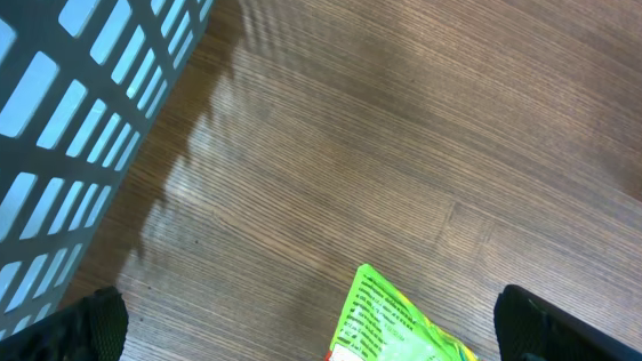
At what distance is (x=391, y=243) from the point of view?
0.289 meters

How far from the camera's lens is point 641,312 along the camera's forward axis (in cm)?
31.0

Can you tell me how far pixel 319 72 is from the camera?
298mm

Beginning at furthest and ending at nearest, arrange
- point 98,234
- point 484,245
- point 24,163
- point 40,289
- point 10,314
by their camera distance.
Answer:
point 484,245 > point 98,234 > point 40,289 > point 10,314 > point 24,163

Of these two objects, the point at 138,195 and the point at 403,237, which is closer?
the point at 138,195

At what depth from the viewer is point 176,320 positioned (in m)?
0.261

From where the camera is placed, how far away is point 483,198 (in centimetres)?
30.3

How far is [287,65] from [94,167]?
0.544ft

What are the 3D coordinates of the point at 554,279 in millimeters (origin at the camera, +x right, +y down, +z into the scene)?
(190, 80, 303)

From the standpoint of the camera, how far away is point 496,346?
29.0 cm

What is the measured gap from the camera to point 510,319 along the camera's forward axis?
9.0 cm

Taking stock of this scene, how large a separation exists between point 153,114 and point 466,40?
0.852ft

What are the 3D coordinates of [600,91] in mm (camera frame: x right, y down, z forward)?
(248, -79, 330)

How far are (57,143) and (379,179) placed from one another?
8.44 inches

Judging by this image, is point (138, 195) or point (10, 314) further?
point (138, 195)

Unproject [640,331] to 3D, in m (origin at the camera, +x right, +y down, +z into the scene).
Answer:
(0.261, 0.124, 0.308)

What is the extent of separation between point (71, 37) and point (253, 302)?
8.11 inches

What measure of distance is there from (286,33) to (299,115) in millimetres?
70

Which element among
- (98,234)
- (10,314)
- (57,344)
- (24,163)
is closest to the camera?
(57,344)

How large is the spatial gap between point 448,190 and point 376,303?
11.0cm

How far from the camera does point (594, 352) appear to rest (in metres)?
0.065

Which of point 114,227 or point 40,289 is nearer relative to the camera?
point 40,289

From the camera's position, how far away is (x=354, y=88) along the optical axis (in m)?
0.300
